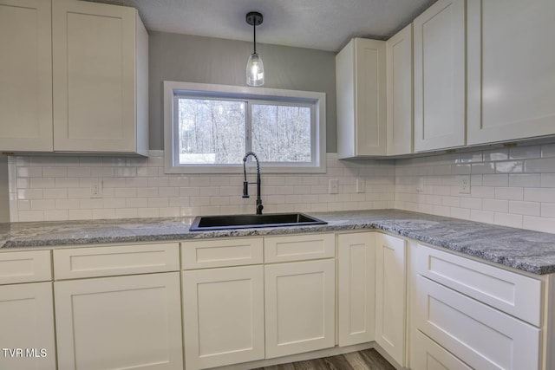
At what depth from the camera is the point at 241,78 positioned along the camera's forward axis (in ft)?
7.00

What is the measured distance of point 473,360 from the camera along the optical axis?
113 cm

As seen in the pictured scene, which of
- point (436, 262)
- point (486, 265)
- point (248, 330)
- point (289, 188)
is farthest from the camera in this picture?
point (289, 188)

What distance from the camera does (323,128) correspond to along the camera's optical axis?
2303 mm

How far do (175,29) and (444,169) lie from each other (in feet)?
7.06

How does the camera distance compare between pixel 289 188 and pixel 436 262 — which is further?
pixel 289 188

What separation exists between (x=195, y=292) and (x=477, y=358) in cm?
131

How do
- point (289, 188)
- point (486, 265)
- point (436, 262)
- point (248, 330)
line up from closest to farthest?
point (486, 265) < point (436, 262) < point (248, 330) < point (289, 188)

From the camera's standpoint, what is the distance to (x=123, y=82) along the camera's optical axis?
1648 mm

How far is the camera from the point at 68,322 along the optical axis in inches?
53.4

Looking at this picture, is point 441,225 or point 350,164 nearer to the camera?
point 441,225

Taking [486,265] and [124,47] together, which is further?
[124,47]

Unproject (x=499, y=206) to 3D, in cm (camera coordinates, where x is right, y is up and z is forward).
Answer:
(129, -13, 159)

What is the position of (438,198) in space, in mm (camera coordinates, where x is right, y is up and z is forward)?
(1176, -101, 2012)

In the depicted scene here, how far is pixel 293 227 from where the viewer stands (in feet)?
5.24

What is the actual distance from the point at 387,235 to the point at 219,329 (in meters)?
1.10

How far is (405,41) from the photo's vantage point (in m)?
1.86

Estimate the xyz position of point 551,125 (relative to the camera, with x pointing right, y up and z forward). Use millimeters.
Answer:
(1087, 237, 1090)

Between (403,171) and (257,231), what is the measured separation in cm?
150

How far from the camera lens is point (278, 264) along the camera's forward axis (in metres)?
1.58

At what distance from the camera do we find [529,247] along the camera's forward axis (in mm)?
1116

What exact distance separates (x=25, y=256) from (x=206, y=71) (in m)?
1.56

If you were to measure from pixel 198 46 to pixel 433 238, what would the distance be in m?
2.00
